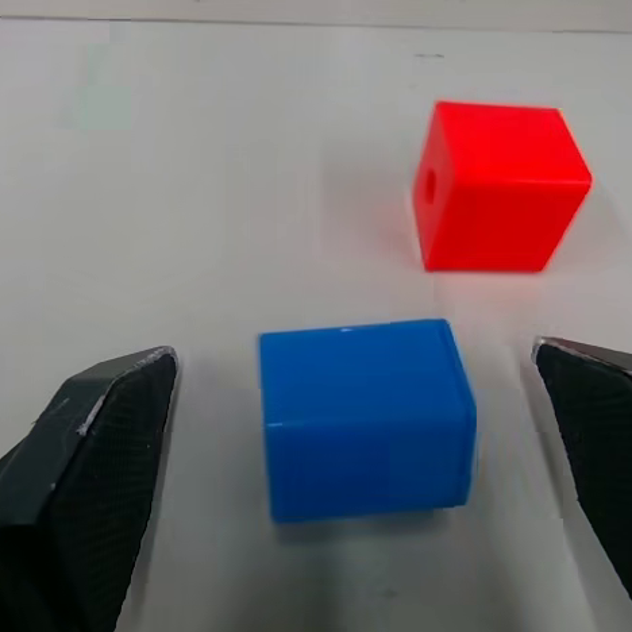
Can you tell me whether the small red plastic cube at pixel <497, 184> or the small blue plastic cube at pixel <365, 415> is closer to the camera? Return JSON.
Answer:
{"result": "small blue plastic cube"}
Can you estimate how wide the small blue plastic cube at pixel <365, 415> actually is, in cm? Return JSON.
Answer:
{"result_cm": 3.2}
